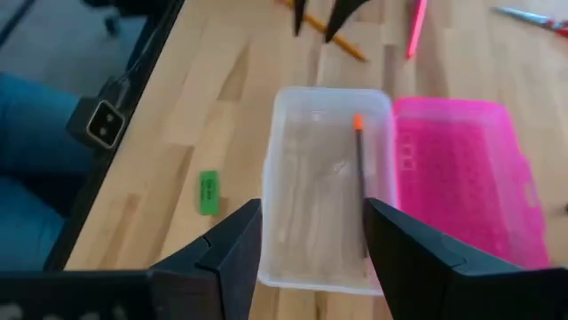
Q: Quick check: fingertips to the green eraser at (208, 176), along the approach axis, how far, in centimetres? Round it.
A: 21
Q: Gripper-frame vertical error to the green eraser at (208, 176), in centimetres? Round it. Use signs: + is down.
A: 8
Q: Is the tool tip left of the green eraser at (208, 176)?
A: No
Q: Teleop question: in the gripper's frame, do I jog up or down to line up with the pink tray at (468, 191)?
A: down
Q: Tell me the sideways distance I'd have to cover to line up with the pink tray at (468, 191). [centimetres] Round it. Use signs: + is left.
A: -19
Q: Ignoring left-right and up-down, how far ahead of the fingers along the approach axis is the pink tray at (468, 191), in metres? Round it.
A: 0.19
